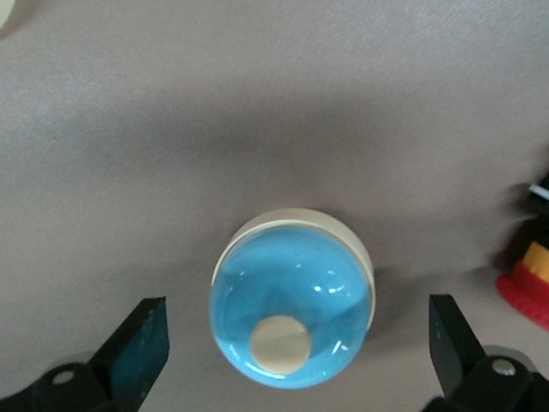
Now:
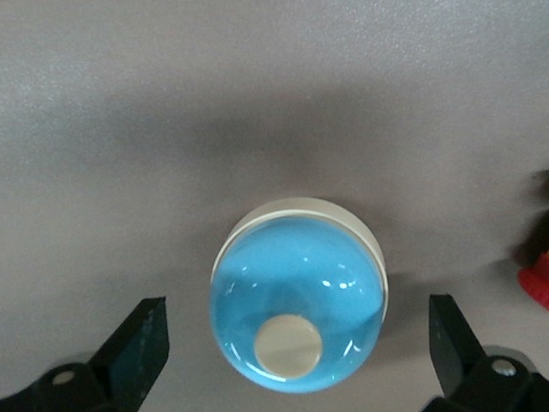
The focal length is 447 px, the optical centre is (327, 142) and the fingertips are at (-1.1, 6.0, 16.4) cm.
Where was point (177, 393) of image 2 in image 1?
[180, 390]
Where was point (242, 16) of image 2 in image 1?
[241, 41]
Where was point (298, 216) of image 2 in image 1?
[292, 226]
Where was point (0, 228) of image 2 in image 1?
[19, 235]
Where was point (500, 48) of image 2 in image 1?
[477, 71]
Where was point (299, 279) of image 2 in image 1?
[291, 284]
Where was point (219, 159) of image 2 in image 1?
[220, 172]
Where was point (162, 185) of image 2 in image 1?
[167, 197]
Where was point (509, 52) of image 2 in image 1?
[486, 74]
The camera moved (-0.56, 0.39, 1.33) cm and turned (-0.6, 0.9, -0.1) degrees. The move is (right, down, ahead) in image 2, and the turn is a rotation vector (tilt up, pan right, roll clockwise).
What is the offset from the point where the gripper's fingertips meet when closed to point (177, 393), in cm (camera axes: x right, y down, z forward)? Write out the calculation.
Same point in image 1: (180, 390)
Lens distortion: small
Corrected for the turn = (180, 390) rotated by (0.6, -0.9, 0.1) degrees = (173, 385)
Disparity in y = 385 - 393 = -8 px, too small to triangulate
Depth by eye ≈ 17.8 cm
Right of the camera = (x - centre x) · depth / focal length = (177 - 327) · 17.8 / 447 = -6.0 cm
Down from the camera = (y - centre y) · depth / focal length = (393 - 142) · 17.8 / 447 = 10.0 cm
Offset = (right, down, depth) - fingertips = (-6.0, 10.0, 17.8) - (-1.1, 6.0, 16.4) = (-4.9, 4.0, 1.4) cm
If I closed now, would that point be between the fingertips? no
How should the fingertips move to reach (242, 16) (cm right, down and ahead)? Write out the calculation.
Same point in image 1: (241, 41)
Lens distortion: small
Corrected for the turn = (241, 41) rotated by (0.6, -0.9, 0.1) degrees = (234, 36)
Disparity in y = 36 - 16 = 20 px
Pixels from centre = 36 - 142 = -106 px
Depth = (focal length · move down - pixels from centre · move ahead) / disparity = (447 · 0.39 - (-106) · 1.33) / 20 = (174.33 - (-140.98)) / 20 = 315.31 / 20 = 15.8 cm
Right of the camera = (x - centre x) · depth / focal length = (242 - 327) · 15.8 / 447 = -3.0 cm
Down from the camera = (y - centre y) · depth / focal length = (16 - 142) · 15.8 / 447 = -4.5 cm
Offset = (right, down, depth) - fingertips = (-3.0, -4.5, 15.8) - (-1.1, 6.0, 16.4) = (-1.9, -10.5, -0.6) cm
If I closed now, would that point be between the fingertips? no
